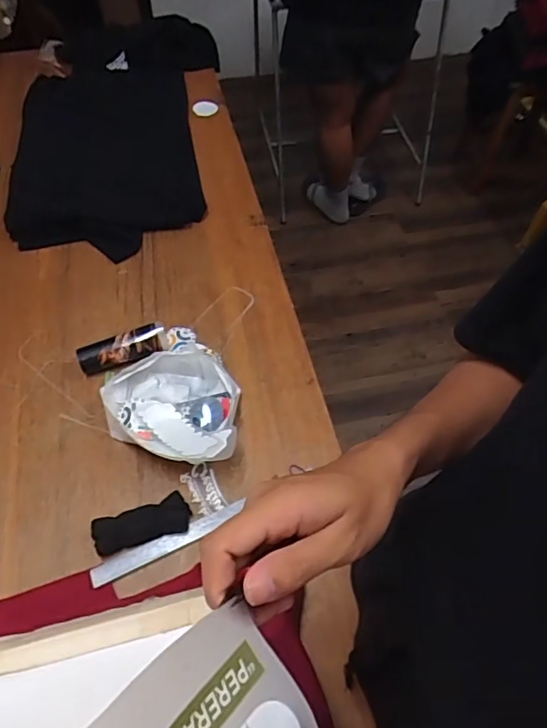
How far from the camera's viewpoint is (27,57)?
1.340 meters

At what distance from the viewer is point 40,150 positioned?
4.304 feet

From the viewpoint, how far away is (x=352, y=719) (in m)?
0.634

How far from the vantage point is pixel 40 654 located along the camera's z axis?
0.522 m

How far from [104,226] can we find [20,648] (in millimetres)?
730

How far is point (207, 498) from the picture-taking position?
0.774 metres

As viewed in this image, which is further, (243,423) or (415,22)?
(415,22)

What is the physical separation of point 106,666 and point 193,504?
0.269m

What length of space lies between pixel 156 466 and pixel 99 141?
0.928 m

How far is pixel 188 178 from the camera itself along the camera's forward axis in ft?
4.676

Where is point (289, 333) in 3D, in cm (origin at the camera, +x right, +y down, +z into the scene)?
(2.9, -5.6, 94.8)

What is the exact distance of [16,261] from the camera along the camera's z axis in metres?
1.009

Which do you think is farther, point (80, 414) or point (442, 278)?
point (442, 278)

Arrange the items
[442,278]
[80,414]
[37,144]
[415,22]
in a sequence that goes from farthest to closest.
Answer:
[442,278] → [415,22] → [37,144] → [80,414]

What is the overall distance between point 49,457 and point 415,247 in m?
1.777

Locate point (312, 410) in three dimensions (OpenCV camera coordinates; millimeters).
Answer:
(64, 76, 859)

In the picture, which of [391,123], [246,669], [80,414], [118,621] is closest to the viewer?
[246,669]

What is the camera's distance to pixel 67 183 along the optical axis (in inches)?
54.21

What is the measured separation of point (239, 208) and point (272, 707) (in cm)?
99.6

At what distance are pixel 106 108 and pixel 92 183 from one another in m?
0.193

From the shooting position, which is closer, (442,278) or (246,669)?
(246,669)

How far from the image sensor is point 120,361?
87.1 centimetres

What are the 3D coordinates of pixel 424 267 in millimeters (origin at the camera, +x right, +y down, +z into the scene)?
(619, -399, 2144)
